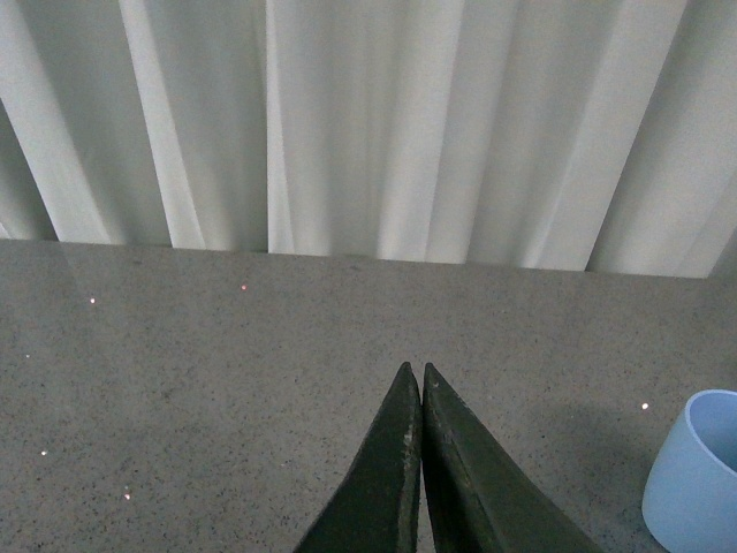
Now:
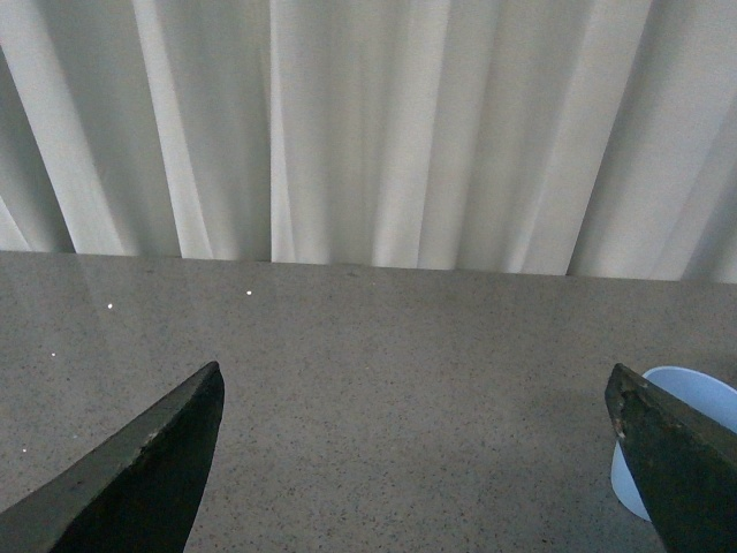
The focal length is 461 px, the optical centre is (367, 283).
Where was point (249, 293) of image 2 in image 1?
[243, 287]
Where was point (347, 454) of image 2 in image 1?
hidden
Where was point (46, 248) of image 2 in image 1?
[26, 235]
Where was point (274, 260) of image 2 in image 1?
[271, 251]
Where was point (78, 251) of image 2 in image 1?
[61, 239]
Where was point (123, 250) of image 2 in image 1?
[109, 238]
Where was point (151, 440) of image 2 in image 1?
on the gripper
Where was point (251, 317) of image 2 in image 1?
[245, 315]
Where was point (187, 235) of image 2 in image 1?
[177, 224]
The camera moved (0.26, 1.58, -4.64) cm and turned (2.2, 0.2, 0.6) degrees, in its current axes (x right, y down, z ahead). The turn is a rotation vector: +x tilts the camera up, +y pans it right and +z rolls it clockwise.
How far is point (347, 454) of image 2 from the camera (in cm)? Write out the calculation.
Same point in image 1: hidden, so can't triangulate
Depth ≈ 39.6 cm
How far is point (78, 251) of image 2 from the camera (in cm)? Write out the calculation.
Same point in image 1: (61, 239)
Lens distortion: small
Corrected for the turn = (61, 239) rotated by (-2.2, -0.2, -0.6) degrees = (59, 260)
Disparity in x = 59 - 78 = -19 px
Pixels from centre = 59 - 367 = -308 px
Depth = (focal length · move right - pixels from centre · move ahead) / disparity = (461 · 0.26 - (-308) · (-4.64)) / (-19) = (119.86 - 1429.12) / (-19) = -1309.26 / (-19) = 68.9 cm
